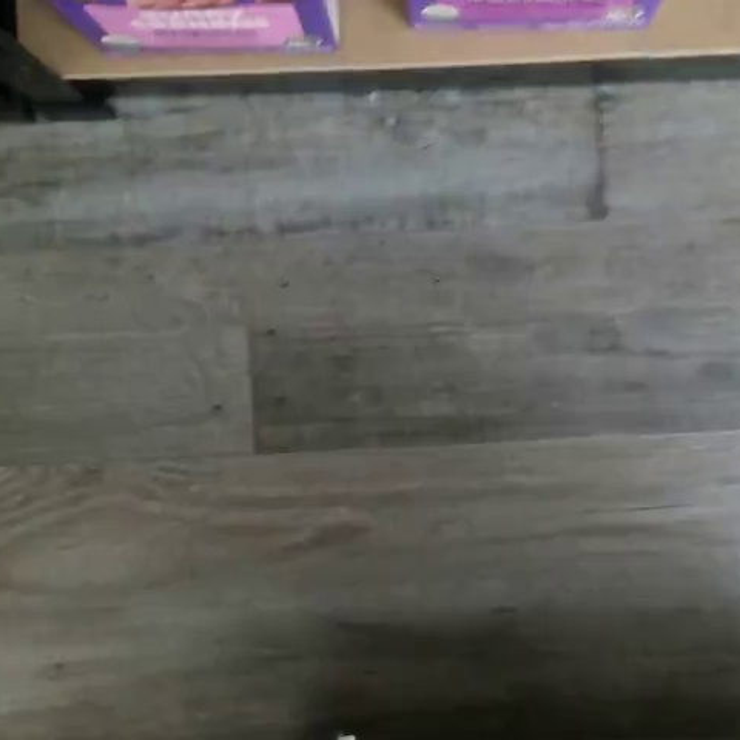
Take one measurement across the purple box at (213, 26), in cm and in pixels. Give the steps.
True span ≈ 13.8 cm
Endpoints: (76, 26), (336, 26)
Apparent span = 336 - 76 = 260 px
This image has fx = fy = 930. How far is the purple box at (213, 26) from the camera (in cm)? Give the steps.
Depth = focal length × true span / apparent span = 930 × 13.8 / 260 = 49.4 cm
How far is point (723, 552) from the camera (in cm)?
60.6
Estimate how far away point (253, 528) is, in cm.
61.8
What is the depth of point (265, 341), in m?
0.62
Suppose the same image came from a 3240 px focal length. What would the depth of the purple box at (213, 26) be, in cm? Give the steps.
Depth = focal length × true span / apparent span = 3240 × 13.8 / 260 = 172.0 cm
